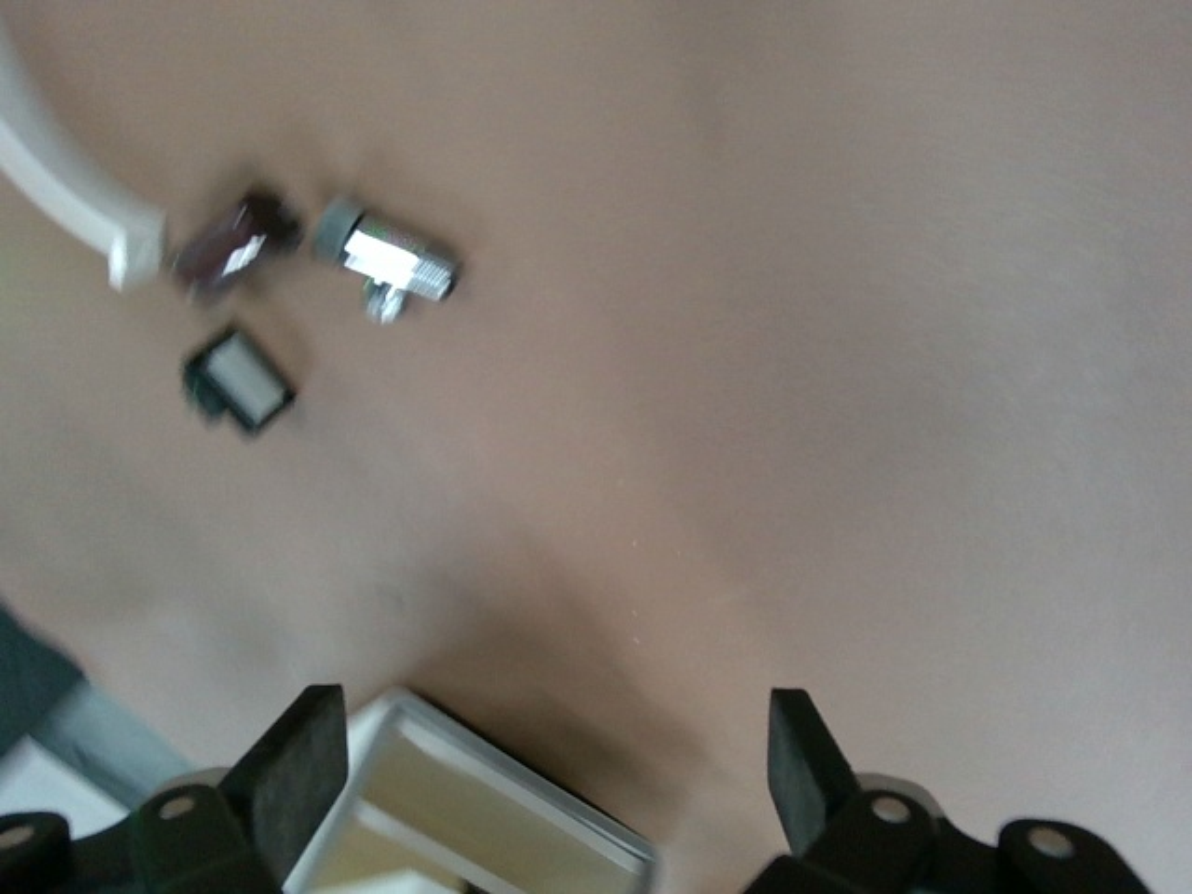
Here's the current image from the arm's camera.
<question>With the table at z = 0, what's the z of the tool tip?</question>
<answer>~7.1 inches</answer>
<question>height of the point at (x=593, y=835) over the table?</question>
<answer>~0.6 inches</answer>
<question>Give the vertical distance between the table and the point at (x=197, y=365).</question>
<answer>~1.1 inches</answer>
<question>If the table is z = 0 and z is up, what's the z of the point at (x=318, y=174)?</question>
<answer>~0.0 inches</answer>
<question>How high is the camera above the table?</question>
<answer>~10.3 inches</answer>
